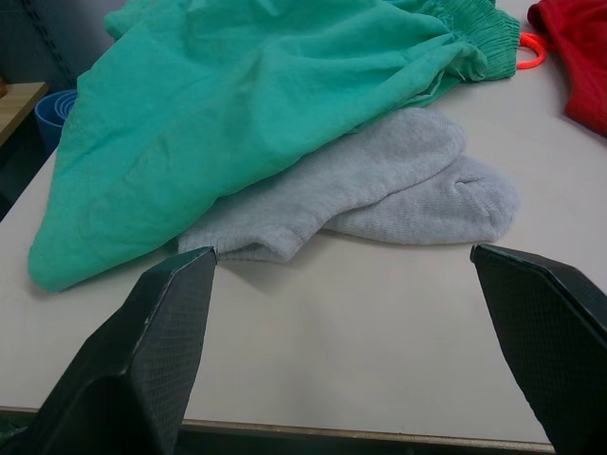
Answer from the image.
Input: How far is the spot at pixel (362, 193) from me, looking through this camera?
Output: 18.6 cm.
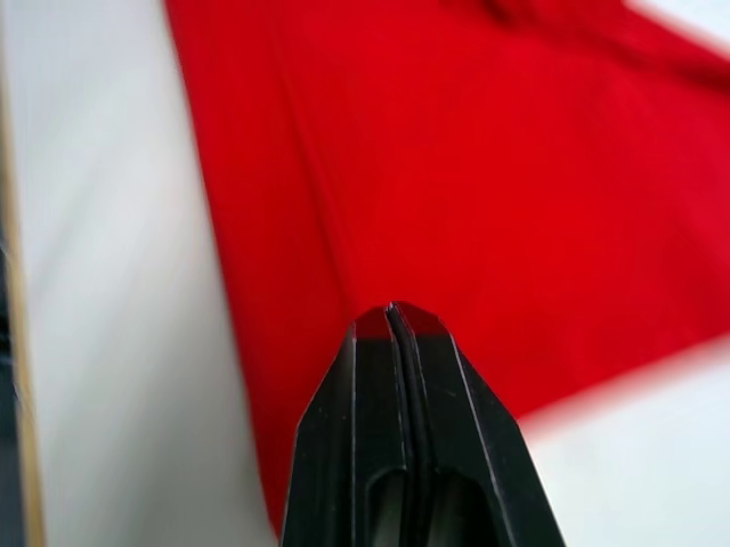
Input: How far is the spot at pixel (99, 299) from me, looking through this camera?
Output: 14.6 cm.
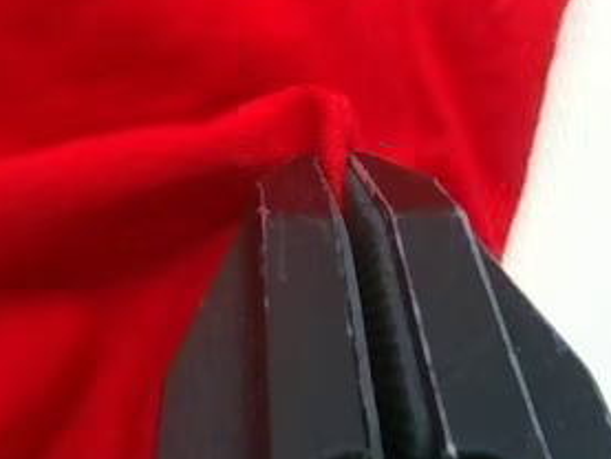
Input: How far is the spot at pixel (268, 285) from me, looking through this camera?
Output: 6.9 cm.
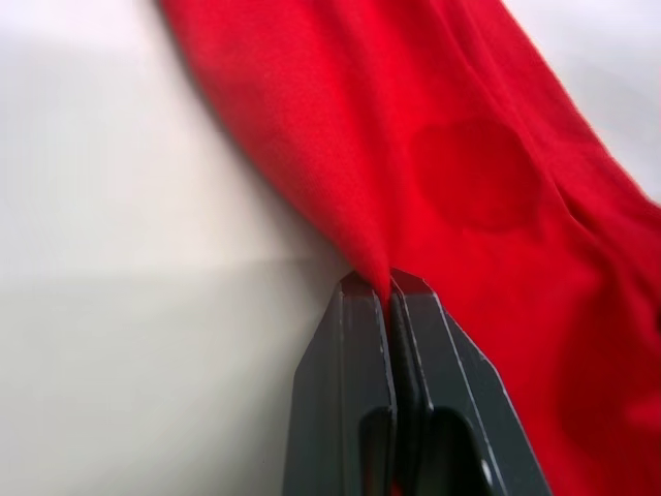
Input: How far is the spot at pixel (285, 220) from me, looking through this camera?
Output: 10.1 cm.
